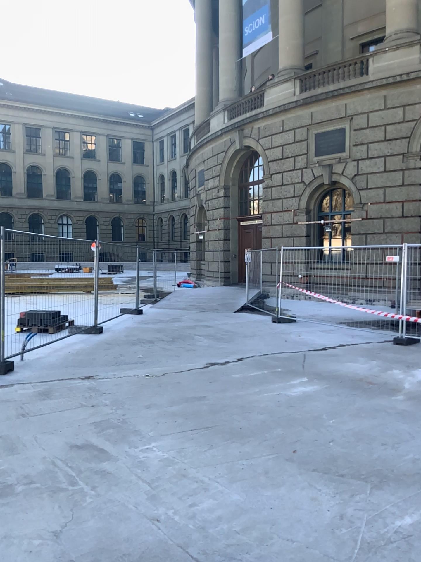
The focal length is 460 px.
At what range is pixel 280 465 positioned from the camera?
11.4 ft

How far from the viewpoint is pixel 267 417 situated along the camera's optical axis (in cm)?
455

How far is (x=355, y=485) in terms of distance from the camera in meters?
3.20

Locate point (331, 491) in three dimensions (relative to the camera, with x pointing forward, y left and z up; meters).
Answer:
(3.11, -0.82, -1.46)

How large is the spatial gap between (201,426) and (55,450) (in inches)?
51.7

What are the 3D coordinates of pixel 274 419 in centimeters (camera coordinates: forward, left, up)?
(449, -63, -141)

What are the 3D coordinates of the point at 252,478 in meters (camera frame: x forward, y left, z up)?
(3.27, -0.30, -1.45)

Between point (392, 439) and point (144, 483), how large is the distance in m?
2.20

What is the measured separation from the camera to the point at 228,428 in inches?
167

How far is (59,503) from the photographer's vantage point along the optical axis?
2.90 m

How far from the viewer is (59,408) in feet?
15.3

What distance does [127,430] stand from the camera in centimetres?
414

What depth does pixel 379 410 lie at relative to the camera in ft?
15.5

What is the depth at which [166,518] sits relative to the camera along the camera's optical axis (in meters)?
2.75
